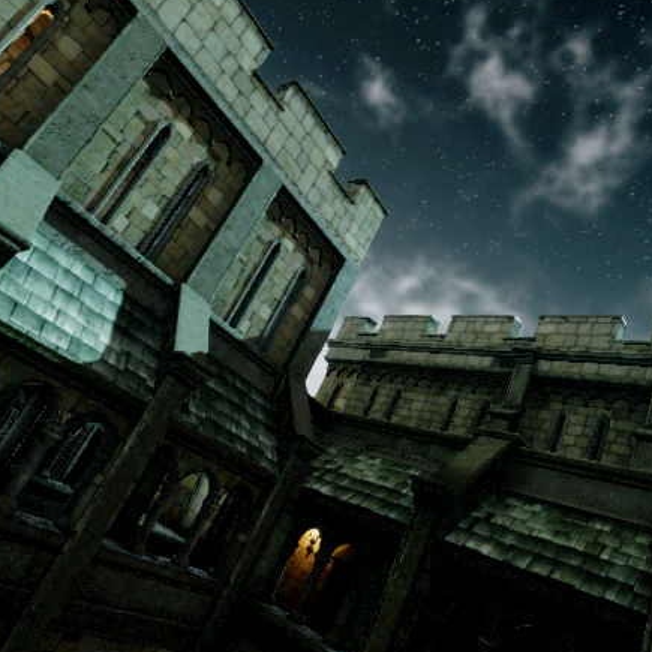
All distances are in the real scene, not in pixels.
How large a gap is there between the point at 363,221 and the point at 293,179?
8.30ft

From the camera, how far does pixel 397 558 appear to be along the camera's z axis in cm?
735

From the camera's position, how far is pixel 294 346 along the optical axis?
39.1ft

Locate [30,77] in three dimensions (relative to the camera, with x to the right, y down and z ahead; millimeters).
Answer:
(-4598, -3811, 8280)

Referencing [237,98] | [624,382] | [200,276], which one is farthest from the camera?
[624,382]

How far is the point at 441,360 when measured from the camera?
15486 millimetres

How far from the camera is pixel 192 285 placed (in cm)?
983

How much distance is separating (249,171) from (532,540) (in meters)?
9.14

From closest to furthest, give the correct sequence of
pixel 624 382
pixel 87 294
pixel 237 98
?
1. pixel 87 294
2. pixel 237 98
3. pixel 624 382

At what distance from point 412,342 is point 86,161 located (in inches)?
441

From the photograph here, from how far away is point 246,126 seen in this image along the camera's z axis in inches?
428

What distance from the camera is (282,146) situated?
1144 cm

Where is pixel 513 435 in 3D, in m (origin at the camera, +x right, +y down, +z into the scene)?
(3.62, 2.13, 8.92)

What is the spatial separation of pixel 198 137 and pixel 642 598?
425 inches

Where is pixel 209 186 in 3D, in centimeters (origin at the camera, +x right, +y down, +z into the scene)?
(-238, -278, 1040)

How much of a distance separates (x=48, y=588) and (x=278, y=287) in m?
7.38

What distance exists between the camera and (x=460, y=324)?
15.9 metres

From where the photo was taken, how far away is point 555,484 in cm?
817

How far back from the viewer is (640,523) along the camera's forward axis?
22.5 feet

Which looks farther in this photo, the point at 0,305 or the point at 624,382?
the point at 624,382

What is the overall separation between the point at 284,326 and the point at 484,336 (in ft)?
22.5

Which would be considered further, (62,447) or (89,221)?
(62,447)

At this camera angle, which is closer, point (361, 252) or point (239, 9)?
point (239, 9)
